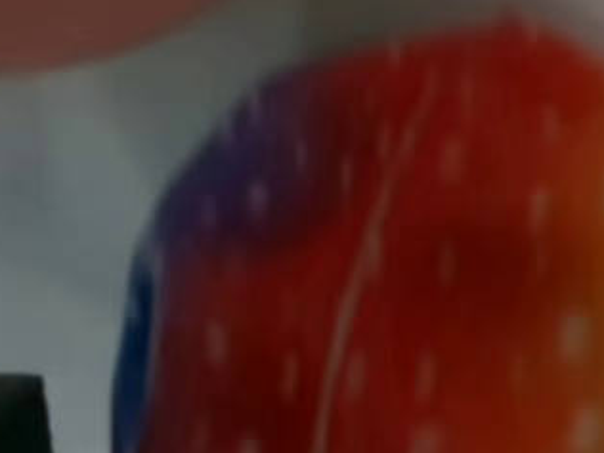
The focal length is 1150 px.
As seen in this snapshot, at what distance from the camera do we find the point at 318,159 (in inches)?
3.53

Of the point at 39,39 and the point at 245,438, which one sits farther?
the point at 39,39

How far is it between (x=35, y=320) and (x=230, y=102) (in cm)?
3.9

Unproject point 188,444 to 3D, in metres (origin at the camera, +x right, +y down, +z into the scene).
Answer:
(-0.008, 0.016, 0.086)

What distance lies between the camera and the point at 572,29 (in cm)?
11.3

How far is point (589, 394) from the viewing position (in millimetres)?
83

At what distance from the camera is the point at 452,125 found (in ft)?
0.287

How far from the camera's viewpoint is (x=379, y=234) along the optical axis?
8.6 cm

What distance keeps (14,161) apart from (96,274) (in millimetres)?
16

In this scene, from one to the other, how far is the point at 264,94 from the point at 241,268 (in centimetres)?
1.9

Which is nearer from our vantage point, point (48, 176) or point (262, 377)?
point (262, 377)

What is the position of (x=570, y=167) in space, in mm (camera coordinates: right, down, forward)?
(20, -4, 87)

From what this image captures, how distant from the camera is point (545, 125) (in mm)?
88

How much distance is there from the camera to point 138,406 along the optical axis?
9.2 cm

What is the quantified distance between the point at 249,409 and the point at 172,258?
0.59 inches

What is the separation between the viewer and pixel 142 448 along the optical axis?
9.1 centimetres

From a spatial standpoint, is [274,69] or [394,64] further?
[274,69]

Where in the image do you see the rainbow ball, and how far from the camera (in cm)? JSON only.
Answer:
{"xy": [473, 337], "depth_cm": 8.3}
